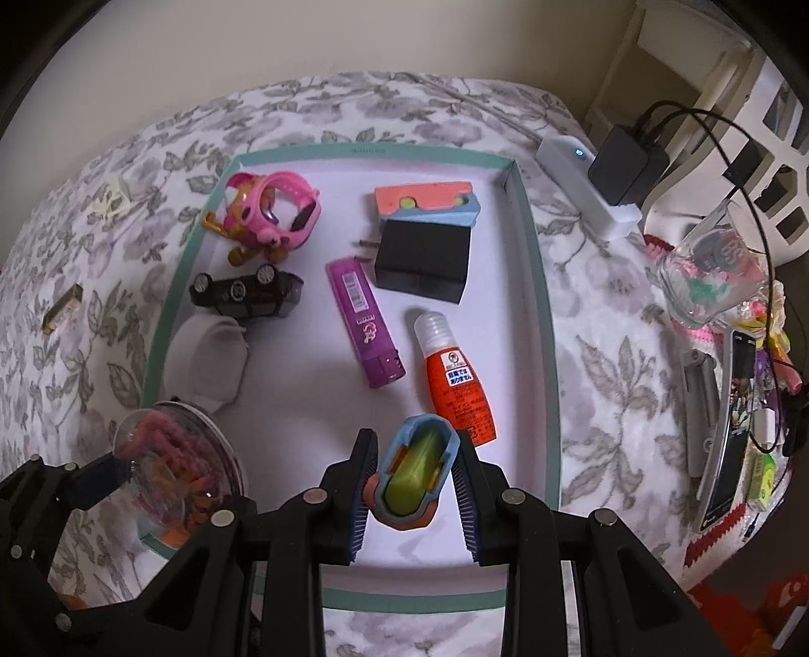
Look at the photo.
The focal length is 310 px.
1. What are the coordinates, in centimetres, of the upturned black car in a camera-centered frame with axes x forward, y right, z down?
(15.0, -8.7, -3.2)
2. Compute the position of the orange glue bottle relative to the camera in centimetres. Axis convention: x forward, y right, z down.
(15.0, 2.2, 1.4)
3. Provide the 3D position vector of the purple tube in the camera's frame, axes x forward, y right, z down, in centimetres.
(16.7, -2.5, -1.7)
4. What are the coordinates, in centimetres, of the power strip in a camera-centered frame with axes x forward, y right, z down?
(20.6, 15.1, -14.3)
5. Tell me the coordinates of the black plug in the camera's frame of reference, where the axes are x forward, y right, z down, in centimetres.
(16.2, 0.7, -5.0)
